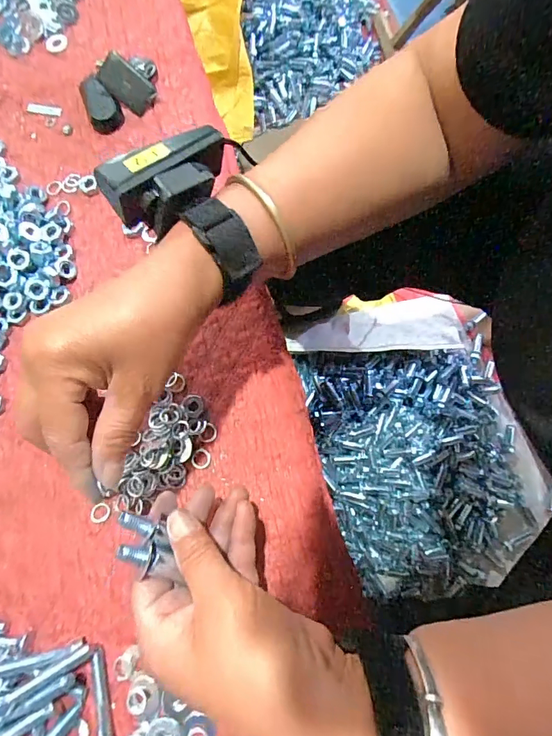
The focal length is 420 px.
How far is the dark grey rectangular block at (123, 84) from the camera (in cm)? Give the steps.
Edges: (102, 61), (152, 107)
True span ≈ 6.1 cm
Apparent span = √((152 - 102)² + (107 - 61)²) = 68 px
Depth = focal length × true span / apparent span = 420 × 6.1 / 68 = 37.7 cm
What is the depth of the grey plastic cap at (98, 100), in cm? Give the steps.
Edges: (86, 76), (114, 131)
True span ≈ 5.5 cm
Apparent span = √((114 - 86)² + (131 - 76)²) = 62 px
Depth = focal length × true span / apparent span = 420 × 5.5 / 62 = 37.3 cm
